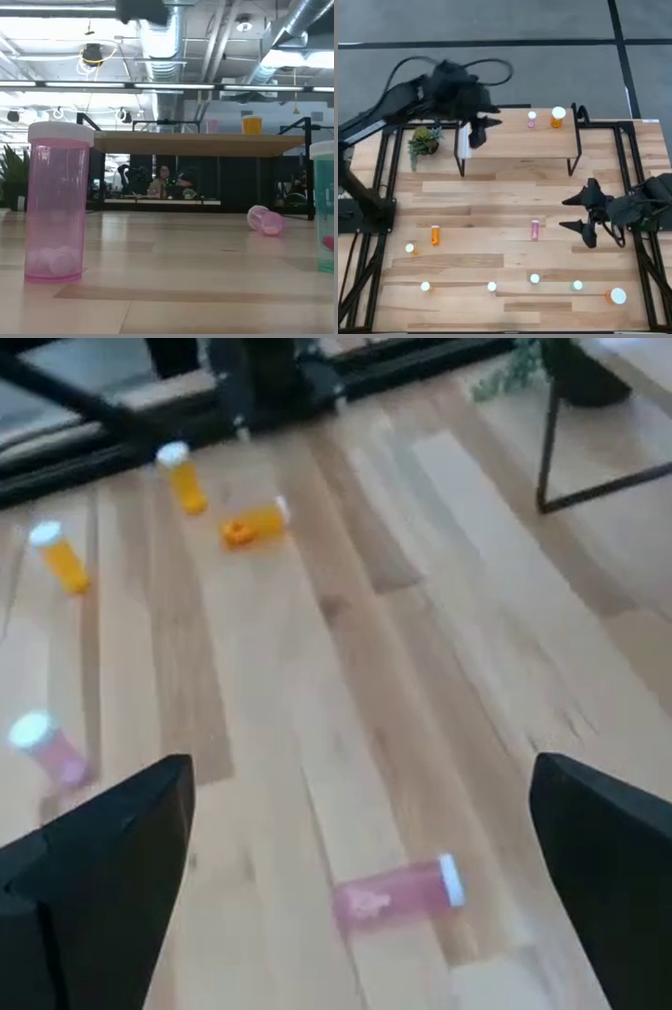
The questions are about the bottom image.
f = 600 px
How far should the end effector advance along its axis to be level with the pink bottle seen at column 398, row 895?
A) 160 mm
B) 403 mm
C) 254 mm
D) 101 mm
A)

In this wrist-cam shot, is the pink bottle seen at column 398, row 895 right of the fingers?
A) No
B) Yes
B)

